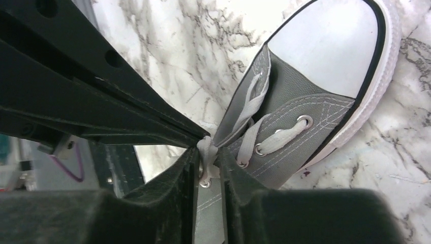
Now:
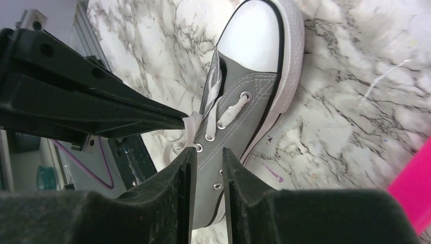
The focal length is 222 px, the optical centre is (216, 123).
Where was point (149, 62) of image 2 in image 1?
[155, 42]
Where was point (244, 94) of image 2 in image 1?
[303, 118]
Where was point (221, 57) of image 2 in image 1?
[275, 62]
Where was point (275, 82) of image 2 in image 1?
[348, 110]
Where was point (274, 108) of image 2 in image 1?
[334, 142]
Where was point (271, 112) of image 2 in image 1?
[328, 145]
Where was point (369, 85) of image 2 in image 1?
out of view
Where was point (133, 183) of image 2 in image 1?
[109, 179]
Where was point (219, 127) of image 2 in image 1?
[258, 153]
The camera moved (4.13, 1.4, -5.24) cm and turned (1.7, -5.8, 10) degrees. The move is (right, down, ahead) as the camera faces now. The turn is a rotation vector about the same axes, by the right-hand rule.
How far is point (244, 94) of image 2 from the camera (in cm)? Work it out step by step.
In image 1: (303, 118)
Lens distortion: small
Without the rotation = (303, 118) rotated by (-1.7, 5.8, -10) degrees = (328, 107)
Parallax in x = 328 - 244 = 84 px
Pixels from centre = 328 - 216 = 112 px
Depth = (focal length * move right - pixels from centre * move ahead) / parallax = (222 * 4.13 - 112 * (-5.24)) / 84 = (916.86 - (-586.88)) / 84 = 1503.74 / 84 = 17.9 cm
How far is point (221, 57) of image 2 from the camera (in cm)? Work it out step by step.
In image 1: (275, 62)
Lens distortion: small
Without the rotation = (275, 62) rotated by (-1.7, 5.8, -10) degrees = (288, 56)
Parallax in x = 288 - 221 = 67 px
Pixels from centre = 288 - 216 = 72 px
Depth = (focal length * move right - pixels from centre * move ahead) / parallax = (222 * 4.13 - 72 * (-5.24)) / 67 = (916.86 - (-377.28)) / 67 = 1294.14 / 67 = 19.3 cm
